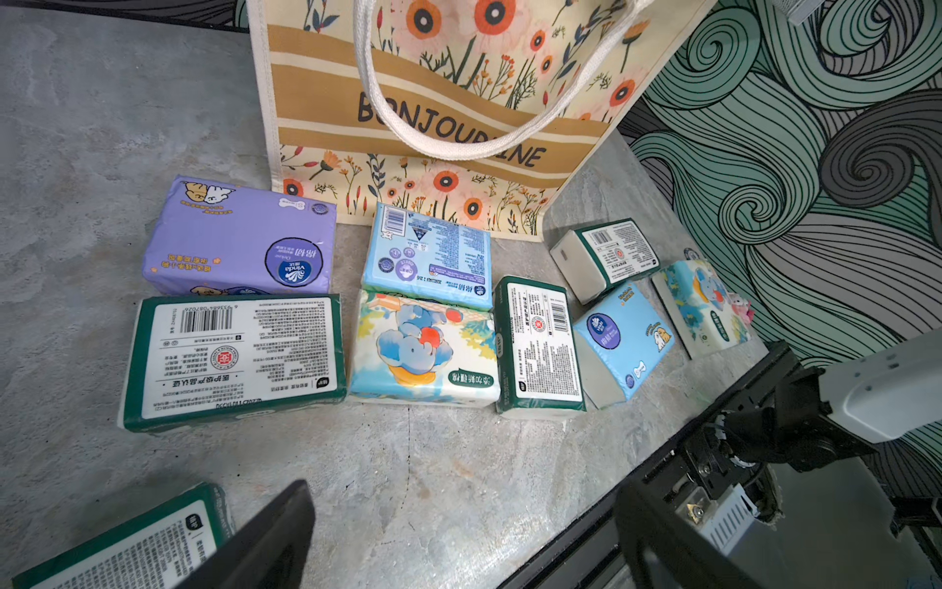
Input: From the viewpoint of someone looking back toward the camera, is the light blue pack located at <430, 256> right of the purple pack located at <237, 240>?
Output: no
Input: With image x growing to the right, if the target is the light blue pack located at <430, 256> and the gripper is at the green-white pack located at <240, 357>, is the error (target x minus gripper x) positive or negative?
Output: positive
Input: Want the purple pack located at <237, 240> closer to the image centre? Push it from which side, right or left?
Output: left
